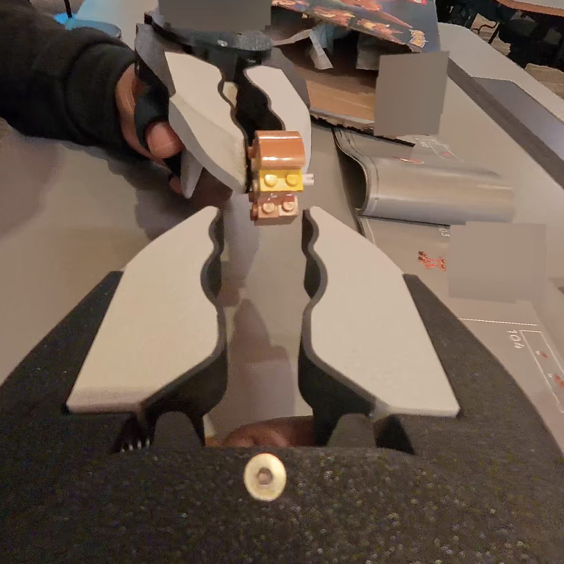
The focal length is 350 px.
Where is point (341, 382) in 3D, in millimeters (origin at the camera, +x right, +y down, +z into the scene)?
(11, 18, 71)

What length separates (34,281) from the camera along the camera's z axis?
0.693 feet

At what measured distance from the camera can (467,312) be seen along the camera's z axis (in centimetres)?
26.5

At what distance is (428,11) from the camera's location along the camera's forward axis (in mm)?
474

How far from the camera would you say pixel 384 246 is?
0.281 meters

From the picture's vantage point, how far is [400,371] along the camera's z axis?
0.074m

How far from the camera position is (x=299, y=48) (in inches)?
19.14

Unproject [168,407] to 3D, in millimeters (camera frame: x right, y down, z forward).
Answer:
(-21, 22, 68)

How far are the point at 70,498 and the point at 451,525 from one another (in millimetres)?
51

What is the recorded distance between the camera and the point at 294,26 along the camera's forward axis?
424mm

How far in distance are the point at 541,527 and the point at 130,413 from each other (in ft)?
0.211

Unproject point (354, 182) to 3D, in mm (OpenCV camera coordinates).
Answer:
(69, -99, 330)

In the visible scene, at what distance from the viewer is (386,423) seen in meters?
0.068

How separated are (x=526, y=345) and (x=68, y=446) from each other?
28.7 cm

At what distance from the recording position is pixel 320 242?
0.106 m

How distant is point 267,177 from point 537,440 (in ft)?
0.321

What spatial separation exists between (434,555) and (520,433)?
29 mm

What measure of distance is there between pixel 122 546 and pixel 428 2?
707mm
